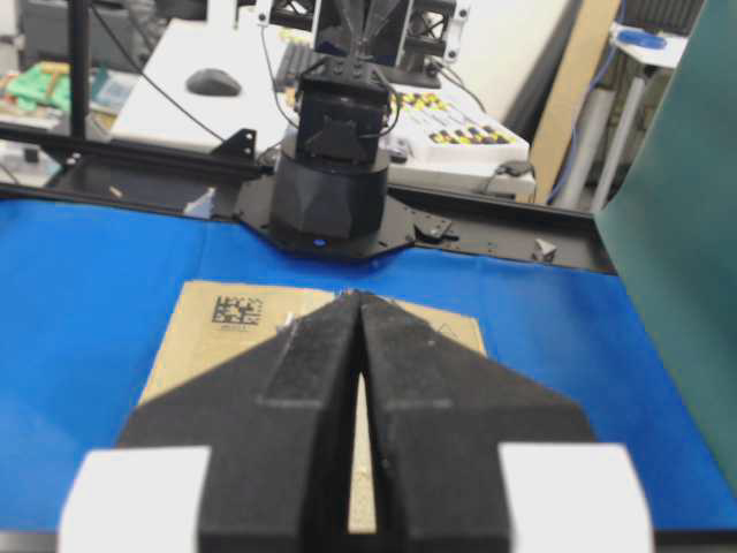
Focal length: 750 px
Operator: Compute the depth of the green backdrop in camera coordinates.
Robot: 75.5 cm
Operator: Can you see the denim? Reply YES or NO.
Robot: NO
